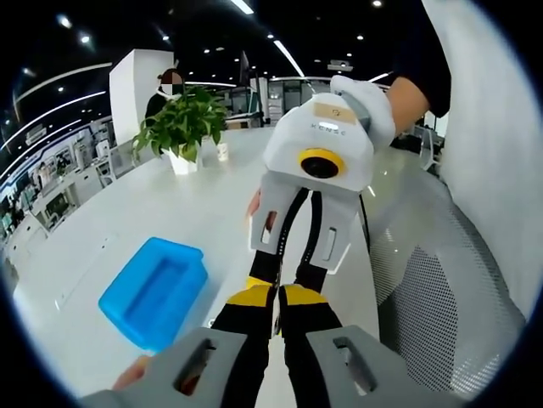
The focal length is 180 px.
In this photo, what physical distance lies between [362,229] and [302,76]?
19.764ft

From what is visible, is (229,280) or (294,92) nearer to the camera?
(229,280)

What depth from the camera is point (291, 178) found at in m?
0.140

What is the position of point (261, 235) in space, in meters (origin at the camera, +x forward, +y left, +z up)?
(0.140, 0.010, -0.024)

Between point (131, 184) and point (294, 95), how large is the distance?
18.845 ft

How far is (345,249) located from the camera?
0.131 m

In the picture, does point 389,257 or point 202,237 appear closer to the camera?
point 389,257

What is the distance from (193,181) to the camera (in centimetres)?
58.3

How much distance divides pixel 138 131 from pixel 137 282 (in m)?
3.056

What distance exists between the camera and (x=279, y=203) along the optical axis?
14.4cm

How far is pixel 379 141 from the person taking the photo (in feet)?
0.333

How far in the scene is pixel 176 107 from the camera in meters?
0.528

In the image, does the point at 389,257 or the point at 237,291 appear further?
the point at 389,257

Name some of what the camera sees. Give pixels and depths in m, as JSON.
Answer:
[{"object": "container", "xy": [153, 293], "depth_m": 0.212}, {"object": "potted plant", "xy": [182, 127], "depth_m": 0.465}]

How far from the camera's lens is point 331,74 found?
4392 millimetres

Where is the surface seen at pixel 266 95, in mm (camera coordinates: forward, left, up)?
(5127, 269, 3580)

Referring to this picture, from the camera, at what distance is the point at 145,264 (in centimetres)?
23.3

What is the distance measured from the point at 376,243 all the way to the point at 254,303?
0.295 metres
